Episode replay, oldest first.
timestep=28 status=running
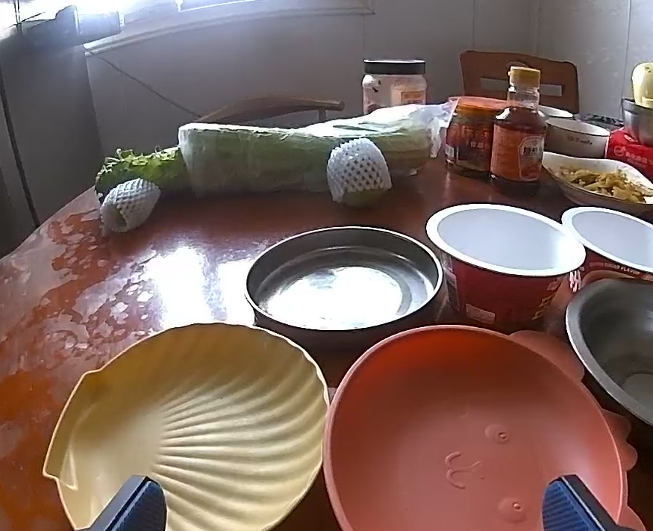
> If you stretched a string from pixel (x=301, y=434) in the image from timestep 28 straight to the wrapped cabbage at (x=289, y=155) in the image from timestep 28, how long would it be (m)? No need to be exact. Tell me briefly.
Straight line: 0.34m.
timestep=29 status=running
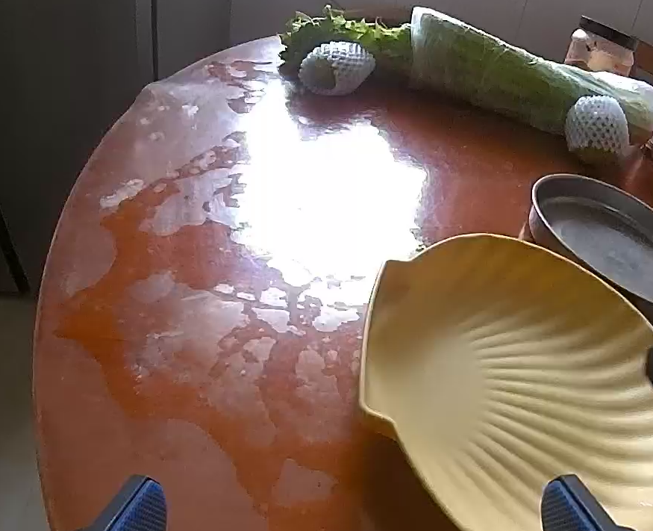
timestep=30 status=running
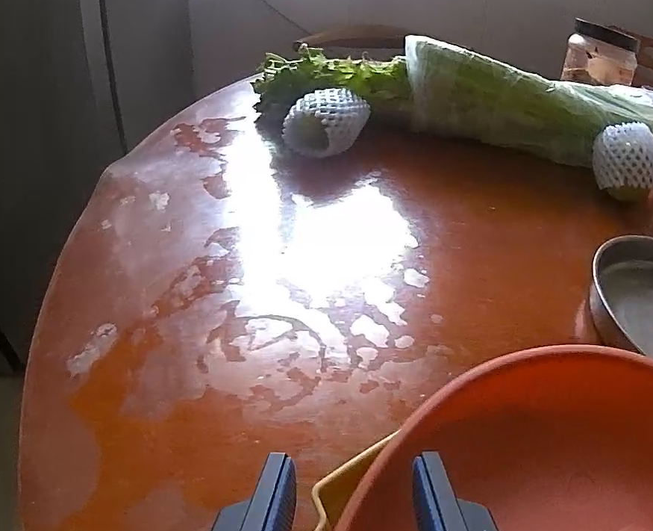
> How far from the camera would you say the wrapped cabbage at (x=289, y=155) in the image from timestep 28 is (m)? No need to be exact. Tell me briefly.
0.49m or so.
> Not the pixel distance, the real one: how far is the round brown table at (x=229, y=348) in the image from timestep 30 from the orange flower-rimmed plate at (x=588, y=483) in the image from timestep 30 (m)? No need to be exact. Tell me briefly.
Roughly 0.15m in a straight line.
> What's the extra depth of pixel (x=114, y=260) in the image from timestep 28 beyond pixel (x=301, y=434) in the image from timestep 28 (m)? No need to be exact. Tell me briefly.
Just about 0.21m.
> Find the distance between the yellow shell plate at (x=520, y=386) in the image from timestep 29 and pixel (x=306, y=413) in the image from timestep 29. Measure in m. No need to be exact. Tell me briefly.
The distance is about 0.09m.
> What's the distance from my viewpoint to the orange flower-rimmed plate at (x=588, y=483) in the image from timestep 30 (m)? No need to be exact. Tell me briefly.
Approximately 0.11m.
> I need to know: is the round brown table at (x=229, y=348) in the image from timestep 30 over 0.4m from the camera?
no
